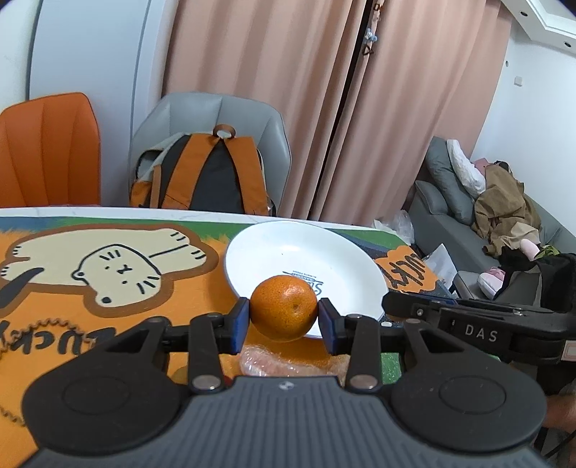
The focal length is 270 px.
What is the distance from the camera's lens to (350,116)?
143.4 cm

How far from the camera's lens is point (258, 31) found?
1060 millimetres

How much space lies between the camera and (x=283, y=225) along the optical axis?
15.44 inches

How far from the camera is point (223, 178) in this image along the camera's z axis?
0.647 meters

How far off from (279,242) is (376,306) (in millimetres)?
161

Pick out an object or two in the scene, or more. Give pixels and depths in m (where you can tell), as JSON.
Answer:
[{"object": "white plate", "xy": [288, 248], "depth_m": 0.385}, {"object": "cartoon cat mat", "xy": [108, 270], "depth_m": 0.283}, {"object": "orange chair", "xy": [47, 151]}, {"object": "orange backpack", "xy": [205, 176], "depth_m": 0.632}]

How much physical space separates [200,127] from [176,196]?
0.269 meters

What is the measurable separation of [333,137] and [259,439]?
1.651 m

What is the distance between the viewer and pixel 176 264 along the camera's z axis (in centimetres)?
32.7

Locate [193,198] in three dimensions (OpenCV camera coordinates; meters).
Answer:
(-0.216, -0.097, 0.605)

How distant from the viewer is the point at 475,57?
52.23 inches

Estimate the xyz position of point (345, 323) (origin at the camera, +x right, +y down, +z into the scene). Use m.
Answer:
(0.026, 0.035, 0.109)

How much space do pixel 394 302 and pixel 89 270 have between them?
33.8 centimetres

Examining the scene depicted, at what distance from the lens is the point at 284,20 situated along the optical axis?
104.1 centimetres

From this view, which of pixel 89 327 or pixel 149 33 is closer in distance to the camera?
pixel 89 327

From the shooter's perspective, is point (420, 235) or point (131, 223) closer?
point (131, 223)

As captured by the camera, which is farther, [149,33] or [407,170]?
[407,170]

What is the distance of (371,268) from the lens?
1.172 ft
